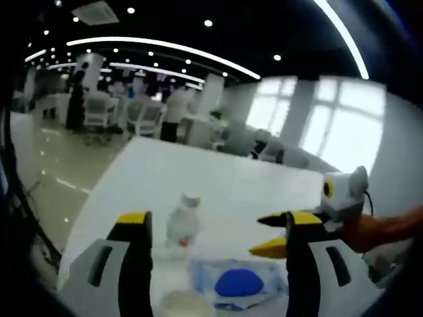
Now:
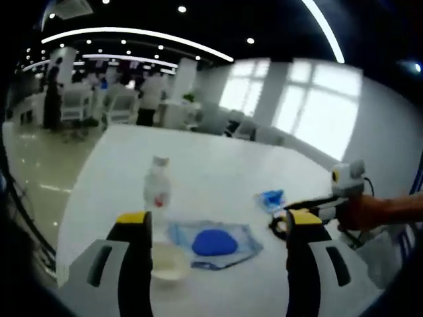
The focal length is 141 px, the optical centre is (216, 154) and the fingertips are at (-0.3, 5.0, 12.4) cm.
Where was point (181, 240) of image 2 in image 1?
[204, 279]
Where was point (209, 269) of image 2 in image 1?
[230, 310]
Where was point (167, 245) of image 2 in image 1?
[189, 292]
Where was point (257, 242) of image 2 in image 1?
[283, 282]
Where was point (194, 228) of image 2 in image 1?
[219, 267]
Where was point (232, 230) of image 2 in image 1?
[258, 269]
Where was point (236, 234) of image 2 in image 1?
[263, 274]
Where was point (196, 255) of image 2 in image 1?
[219, 296]
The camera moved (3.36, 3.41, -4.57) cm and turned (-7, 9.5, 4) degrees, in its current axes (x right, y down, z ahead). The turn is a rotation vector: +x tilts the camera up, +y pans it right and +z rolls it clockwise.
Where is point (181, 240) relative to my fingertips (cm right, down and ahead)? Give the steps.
Same point in image 1: (204, 279)
Lens distortion: too large to triangulate
Depth ≈ 25.5 cm
Right of the camera ≈ -7.6 cm
Down from the camera ≈ 18.3 cm
From the fingertips = (right, down, depth) - fingertips = (-7.6, 18.3, 25.5) - (-0.3, 5.0, 12.4) = (-7.3, 13.3, 13.1) cm
Between the fingers? no
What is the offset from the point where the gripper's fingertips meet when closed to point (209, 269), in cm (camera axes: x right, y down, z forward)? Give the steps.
Same point in image 1: (230, 310)
Lens distortion: too large to triangulate
Depth ≈ 21.5 cm
Right of the camera ≈ -1.6 cm
Down from the camera ≈ 23.4 cm
From the fingertips = (right, down, depth) - fingertips = (-1.6, 23.4, 21.5) - (-0.3, 5.0, 12.4) = (-1.3, 18.4, 9.1) cm
Between the fingers? no
